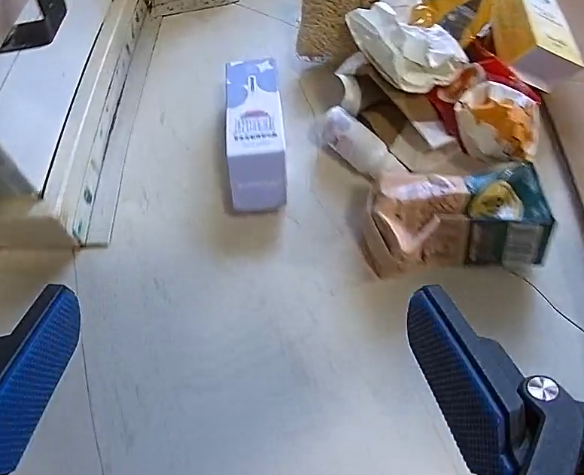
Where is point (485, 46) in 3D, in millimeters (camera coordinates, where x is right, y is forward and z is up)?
(158, 325, 144)

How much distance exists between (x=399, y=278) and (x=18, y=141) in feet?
0.770

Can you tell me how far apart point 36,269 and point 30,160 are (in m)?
0.078

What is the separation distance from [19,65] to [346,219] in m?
0.218

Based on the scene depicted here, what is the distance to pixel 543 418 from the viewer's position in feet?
0.237

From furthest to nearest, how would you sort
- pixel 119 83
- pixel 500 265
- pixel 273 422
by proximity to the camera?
1. pixel 119 83
2. pixel 500 265
3. pixel 273 422

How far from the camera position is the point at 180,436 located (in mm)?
231

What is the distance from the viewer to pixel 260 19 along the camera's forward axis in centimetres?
38.3

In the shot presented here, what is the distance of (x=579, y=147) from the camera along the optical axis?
0.972 ft

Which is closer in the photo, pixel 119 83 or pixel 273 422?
pixel 273 422

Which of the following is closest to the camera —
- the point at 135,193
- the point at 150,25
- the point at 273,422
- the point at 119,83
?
the point at 273,422

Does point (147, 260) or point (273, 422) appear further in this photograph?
point (147, 260)

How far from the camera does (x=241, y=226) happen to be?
0.289m

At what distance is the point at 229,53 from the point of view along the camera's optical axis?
363 mm

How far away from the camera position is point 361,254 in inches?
10.91

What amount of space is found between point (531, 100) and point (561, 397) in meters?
0.239

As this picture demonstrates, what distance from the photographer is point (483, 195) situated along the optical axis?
249 mm

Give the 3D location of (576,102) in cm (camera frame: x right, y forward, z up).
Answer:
(23.6, 31.6, 9.8)

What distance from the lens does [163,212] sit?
29.5 centimetres

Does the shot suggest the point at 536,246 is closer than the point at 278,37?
Yes

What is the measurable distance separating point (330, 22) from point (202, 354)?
0.241 m

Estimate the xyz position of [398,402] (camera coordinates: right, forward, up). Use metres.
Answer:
(0.058, 0.237, -0.090)

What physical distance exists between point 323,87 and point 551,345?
24.4cm
